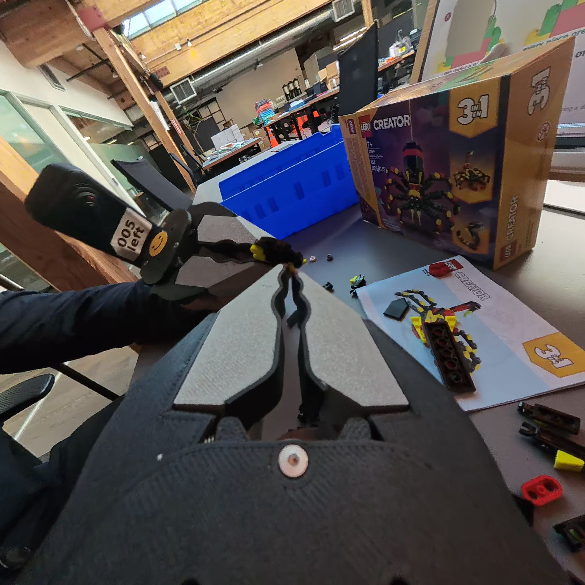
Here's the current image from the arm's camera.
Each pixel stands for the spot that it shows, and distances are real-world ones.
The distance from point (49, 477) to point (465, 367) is 56.3 cm.
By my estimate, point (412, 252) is 27.3 cm from the camera.
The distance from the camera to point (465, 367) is 15.6 cm.
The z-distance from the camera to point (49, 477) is 36.5 cm.
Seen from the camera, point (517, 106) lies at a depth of 14.3 cm.
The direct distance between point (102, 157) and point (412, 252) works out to 632.5 cm.
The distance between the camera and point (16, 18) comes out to 318.5 cm.
